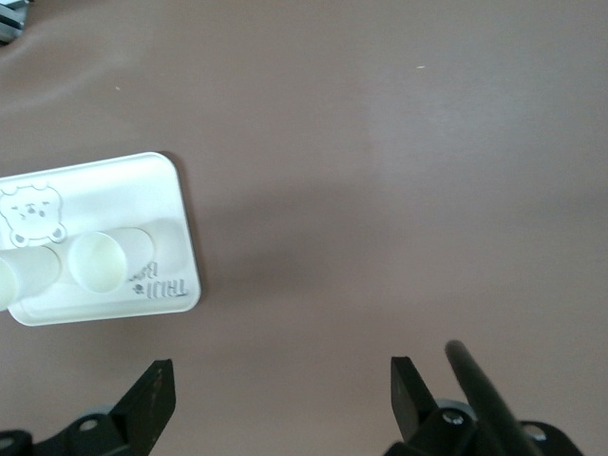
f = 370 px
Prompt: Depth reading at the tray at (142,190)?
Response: 49.3 cm

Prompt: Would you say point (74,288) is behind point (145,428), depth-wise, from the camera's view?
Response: Yes

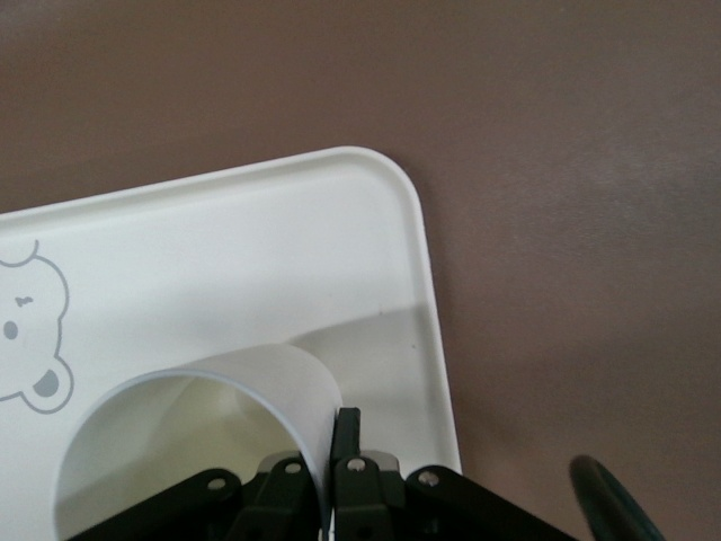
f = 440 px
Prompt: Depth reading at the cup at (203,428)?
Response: 19.2 cm

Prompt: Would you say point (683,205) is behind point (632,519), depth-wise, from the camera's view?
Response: Yes

